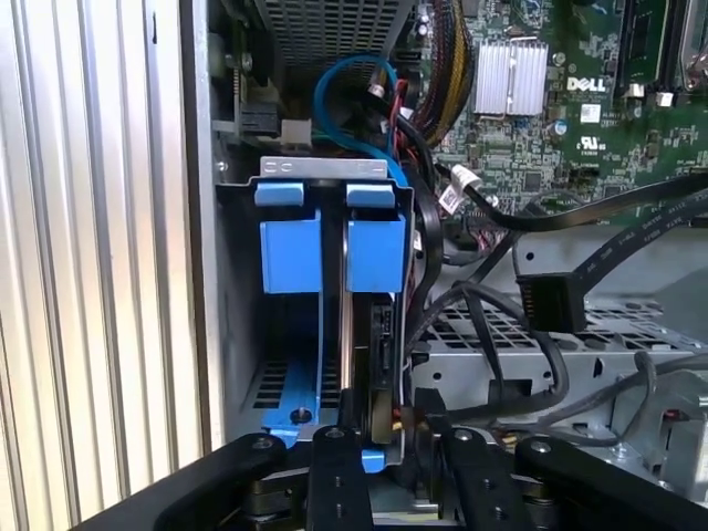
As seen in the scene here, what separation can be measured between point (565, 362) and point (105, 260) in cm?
30.0

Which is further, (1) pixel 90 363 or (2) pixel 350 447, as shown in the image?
(1) pixel 90 363

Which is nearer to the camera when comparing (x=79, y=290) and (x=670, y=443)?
(x=670, y=443)

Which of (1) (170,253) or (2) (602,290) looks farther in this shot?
(2) (602,290)

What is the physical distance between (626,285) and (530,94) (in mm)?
163

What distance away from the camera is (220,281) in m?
0.149

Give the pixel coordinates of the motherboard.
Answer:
(620, 133)

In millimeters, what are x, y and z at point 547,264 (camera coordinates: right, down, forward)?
(141, -4, 320)

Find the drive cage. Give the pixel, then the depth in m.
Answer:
(238,333), 0.194 m

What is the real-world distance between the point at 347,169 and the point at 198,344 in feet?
0.717

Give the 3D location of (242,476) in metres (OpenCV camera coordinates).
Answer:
(-0.025, 0.047, 0.098)

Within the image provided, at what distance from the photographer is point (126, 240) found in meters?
0.301

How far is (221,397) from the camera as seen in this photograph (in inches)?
6.00

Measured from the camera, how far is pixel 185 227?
0.303 metres

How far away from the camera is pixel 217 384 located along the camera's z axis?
150 millimetres

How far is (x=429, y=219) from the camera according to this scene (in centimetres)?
19.2

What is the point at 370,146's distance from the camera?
0.202 metres

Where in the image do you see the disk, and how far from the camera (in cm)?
[382, 344], 17.0 cm

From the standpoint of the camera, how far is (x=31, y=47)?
276 millimetres

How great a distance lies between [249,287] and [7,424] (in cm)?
25.4

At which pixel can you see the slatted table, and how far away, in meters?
(101, 278), 0.303 meters
